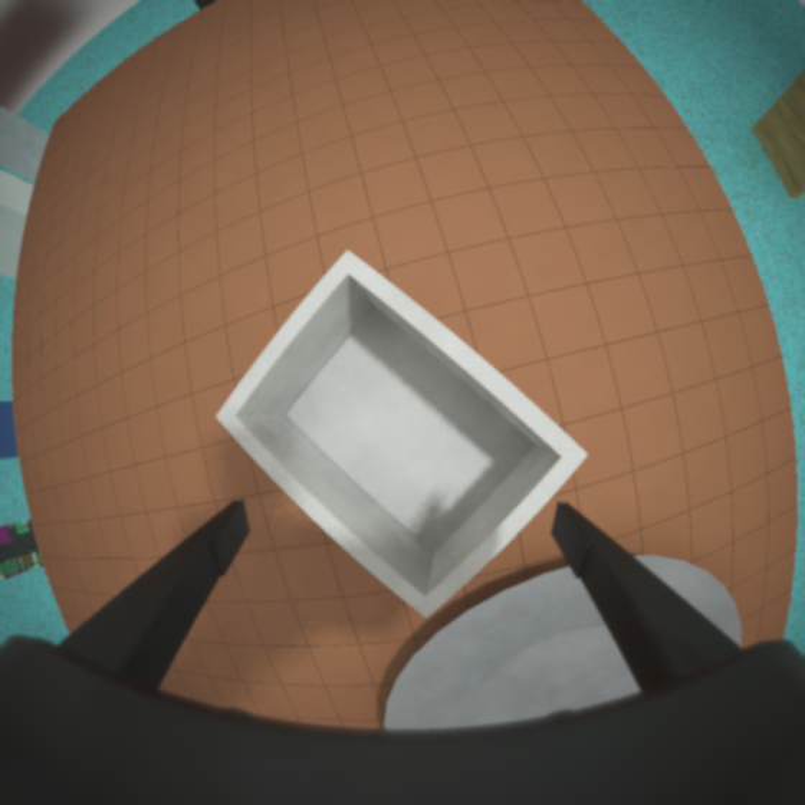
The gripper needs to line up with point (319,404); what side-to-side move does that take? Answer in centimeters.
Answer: For point (319,404): 5 centimeters to the left.
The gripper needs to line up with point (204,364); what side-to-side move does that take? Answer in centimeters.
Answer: For point (204,364): 13 centimeters to the left.
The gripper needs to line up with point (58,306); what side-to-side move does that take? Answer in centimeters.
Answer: For point (58,306): 35 centimeters to the left.
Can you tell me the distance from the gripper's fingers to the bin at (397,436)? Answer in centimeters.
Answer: About 10 centimeters straight-line.
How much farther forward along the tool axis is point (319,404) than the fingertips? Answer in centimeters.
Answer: Close to 11 centimeters.
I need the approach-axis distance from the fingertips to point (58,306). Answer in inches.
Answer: I'd say 7 inches.
